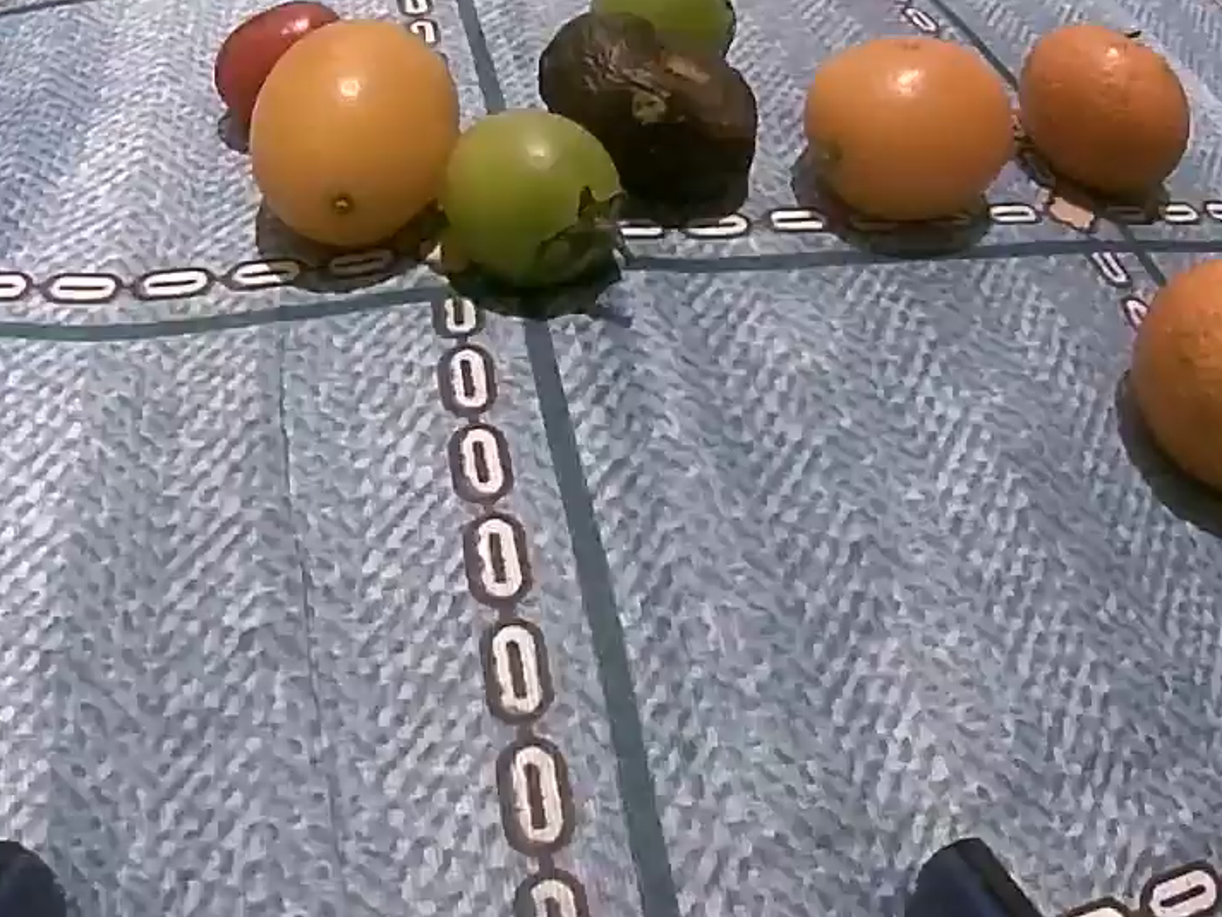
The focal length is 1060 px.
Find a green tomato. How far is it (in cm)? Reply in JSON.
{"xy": [529, 191], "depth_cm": 15.2}
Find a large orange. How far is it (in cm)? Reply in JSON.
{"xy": [357, 105], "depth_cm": 15.3}
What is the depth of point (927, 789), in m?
0.117
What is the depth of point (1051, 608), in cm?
13.0
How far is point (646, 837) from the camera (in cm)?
11.5
